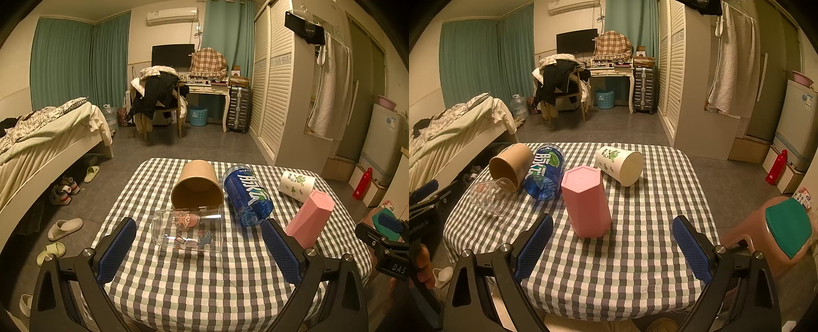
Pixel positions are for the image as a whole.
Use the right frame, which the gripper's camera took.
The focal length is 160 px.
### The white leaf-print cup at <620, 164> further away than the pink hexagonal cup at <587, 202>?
yes

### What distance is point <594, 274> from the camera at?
18.0 cm

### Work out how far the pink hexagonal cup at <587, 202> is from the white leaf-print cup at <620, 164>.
11.4 cm

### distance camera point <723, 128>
110.1 cm

